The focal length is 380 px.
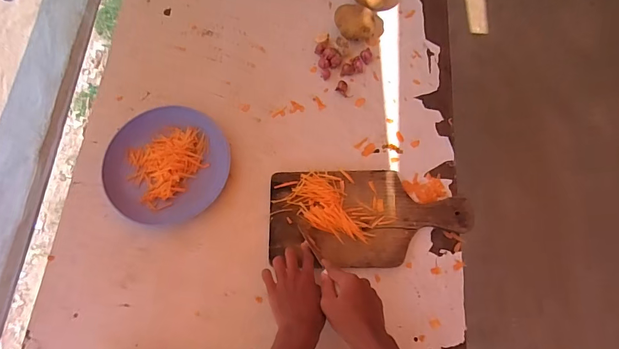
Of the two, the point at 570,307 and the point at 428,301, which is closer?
the point at 428,301

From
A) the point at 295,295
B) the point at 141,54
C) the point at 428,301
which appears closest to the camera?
the point at 295,295

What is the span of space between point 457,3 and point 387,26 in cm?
118.2

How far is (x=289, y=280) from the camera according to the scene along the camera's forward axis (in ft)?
1.878

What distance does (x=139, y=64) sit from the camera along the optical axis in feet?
2.589

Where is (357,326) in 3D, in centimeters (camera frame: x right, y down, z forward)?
(6.1, 19.4, 48.9)

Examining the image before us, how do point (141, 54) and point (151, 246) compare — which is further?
point (141, 54)

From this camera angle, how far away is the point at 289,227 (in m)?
0.658

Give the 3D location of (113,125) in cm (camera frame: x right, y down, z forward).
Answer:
(-37.7, -9.4, 74.1)

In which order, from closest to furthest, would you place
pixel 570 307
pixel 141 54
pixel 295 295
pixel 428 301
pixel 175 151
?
pixel 295 295
pixel 428 301
pixel 175 151
pixel 141 54
pixel 570 307

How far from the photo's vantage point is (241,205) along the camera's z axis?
0.685 m

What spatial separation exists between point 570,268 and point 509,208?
27.9 centimetres

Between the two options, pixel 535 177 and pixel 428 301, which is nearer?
pixel 428 301

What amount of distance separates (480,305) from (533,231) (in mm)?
352

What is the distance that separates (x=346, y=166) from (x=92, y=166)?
1.530 feet

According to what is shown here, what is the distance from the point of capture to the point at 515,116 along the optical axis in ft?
4.863

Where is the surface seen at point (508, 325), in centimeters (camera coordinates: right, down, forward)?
(66.6, 50.4, 128.3)

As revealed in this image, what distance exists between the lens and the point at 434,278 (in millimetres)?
638

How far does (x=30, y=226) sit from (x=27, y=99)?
248 mm

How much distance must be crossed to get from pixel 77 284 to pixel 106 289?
0.048 meters

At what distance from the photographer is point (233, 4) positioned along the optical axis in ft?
2.762

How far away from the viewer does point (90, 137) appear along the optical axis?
753 millimetres

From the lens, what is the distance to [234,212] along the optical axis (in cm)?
68.4
